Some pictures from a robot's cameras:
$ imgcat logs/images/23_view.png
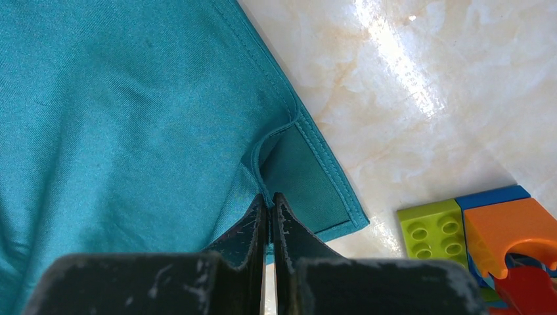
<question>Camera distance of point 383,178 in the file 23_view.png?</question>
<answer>about 15.9 cm</answer>
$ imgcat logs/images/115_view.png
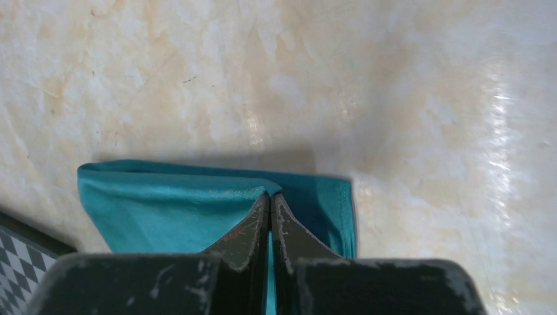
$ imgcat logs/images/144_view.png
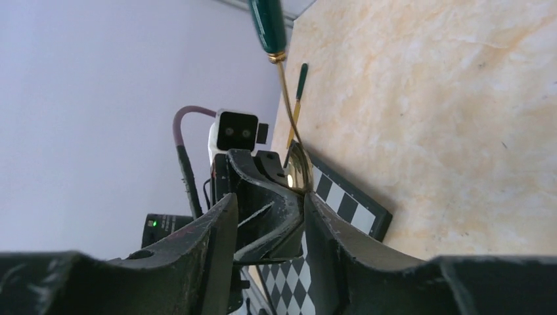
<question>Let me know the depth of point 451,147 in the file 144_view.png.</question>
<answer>about 28.6 cm</answer>
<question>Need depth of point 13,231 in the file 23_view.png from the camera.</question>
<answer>about 20.9 cm</answer>
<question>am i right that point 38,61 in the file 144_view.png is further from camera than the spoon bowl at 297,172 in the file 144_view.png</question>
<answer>yes</answer>
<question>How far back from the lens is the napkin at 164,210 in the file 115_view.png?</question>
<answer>about 23.4 cm</answer>
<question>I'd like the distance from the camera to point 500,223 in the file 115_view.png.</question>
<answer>about 14.2 cm</answer>
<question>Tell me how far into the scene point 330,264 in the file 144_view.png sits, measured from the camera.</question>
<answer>about 7.0 cm</answer>
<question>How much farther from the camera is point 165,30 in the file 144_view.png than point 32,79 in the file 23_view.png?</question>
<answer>56.7 cm</answer>
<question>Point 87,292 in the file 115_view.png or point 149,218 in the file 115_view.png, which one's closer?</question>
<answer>point 87,292 in the file 115_view.png</answer>
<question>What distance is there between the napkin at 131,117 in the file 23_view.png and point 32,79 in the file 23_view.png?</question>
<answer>about 5.4 cm</answer>
